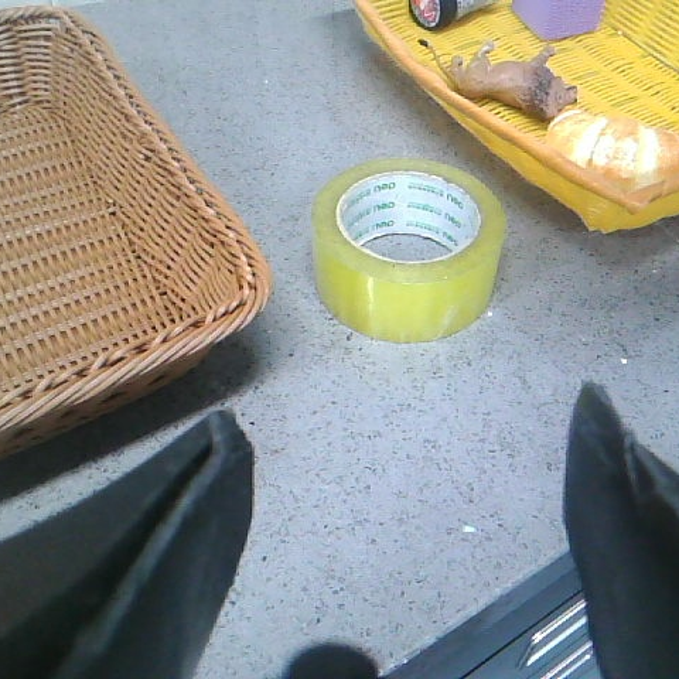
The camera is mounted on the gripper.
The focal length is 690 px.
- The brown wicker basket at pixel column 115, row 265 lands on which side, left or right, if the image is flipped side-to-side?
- right
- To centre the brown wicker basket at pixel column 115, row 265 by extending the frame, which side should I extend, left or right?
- left
